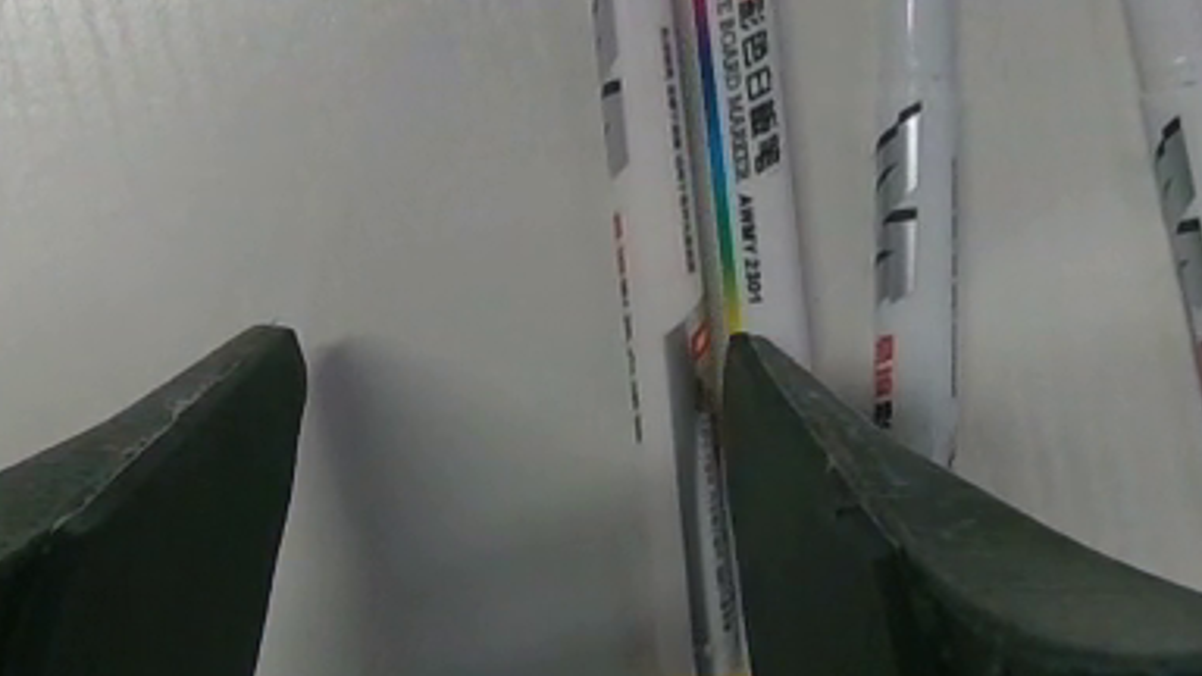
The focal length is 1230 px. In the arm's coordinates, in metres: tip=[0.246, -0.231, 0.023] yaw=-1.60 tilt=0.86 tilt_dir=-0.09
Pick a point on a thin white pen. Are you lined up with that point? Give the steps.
Thin white pen: pixel (918, 45)
Going straight down, the gripper lands at: (563, 362)
Error right in the picture ~ 0.045 m
Error up in the picture ~ 0.041 m
Picture right, in the arm's axes = (cos(yaw), sin(yaw)) = (cos(-1.60), sin(-1.60)) = (-0.029, -1.000)
Picture up, in the arm's axes = (-sin(yaw), cos(yaw)) = (1.000, -0.029)
Move = error right * picture right + error up * picture up = 0.045 * (-0.029, -1.000) + 0.041 * (1.000, -0.029) = (0.040, -0.046) m
New position = tip + move = (0.246, -0.231) + (0.040, -0.046) = (0.286, -0.277) m
Length of the move = sqrt(0.040**2 + (-0.046)**2) = 0.061 m
Lined up (within 0.02 m)? 0.061 >= 0.02, so no
